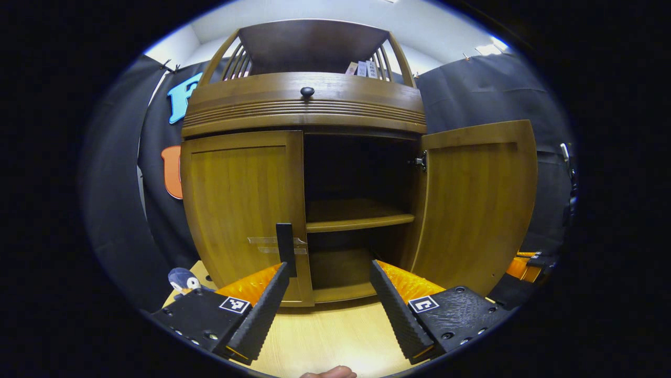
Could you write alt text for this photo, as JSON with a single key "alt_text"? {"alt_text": "Fisheye view of a two-jawed gripper in front of a cabinet with its right door open, showing empty shelves."}
Checking: how far is pixel (247, 86) from the shoe cabinet at (306, 107)? Use centimetres. 13.4 centimetres
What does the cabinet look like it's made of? It seems to be made of wood, with a brown finish.
Check if pixel (338, 286) is closer to camera than pixel (324, 101). True or false? False
From where the camera is, is the shoe cabinet at (306, 107) the more distant one compared to pixel (261, 303)? True or false? True
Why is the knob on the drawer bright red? It isn't red; the knob is black.
